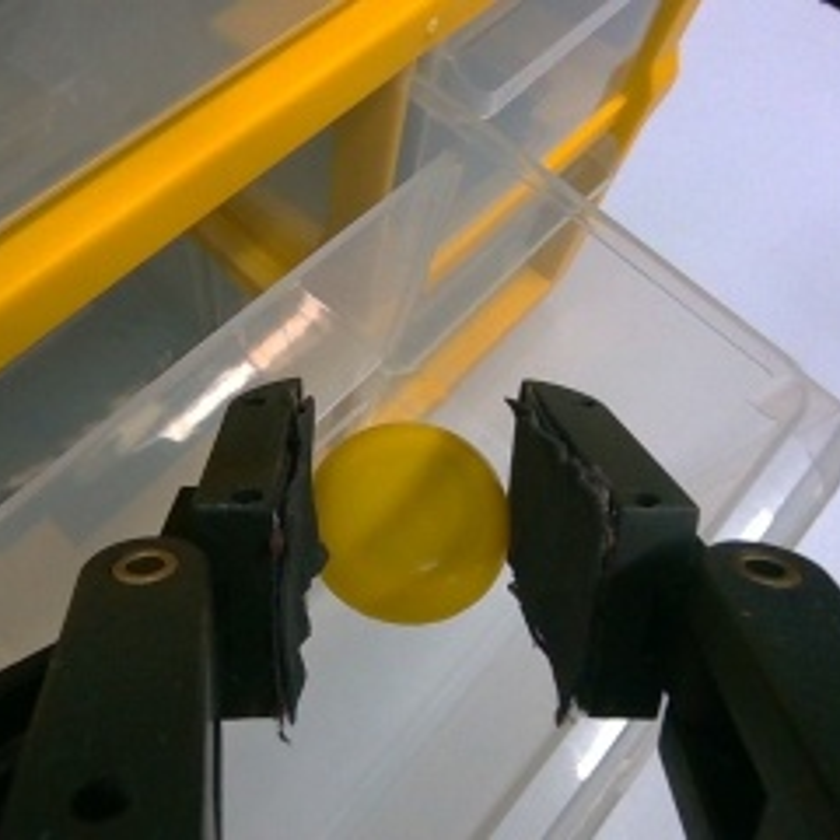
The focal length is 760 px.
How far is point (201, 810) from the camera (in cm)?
4.7
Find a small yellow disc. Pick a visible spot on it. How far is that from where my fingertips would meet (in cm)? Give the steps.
Where the fingertips would meet: at (404, 471), depth ≈ 11.4 cm
Small yellow disc: at (407, 495), depth ≈ 8.9 cm
Forward = object depth − fingertip depth = 8.9 − 11.4 = -2.5 cm
Right of the fingertips ≈ -0.2 cm
Down from the fingertips ≈ 0.1 cm
Total distance = √(forward² + right² + down²) = √((-2.5)² + (-0.2)² + 0.1²) = 2.5 cm
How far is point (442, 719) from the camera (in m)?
0.27
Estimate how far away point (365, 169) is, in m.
0.16
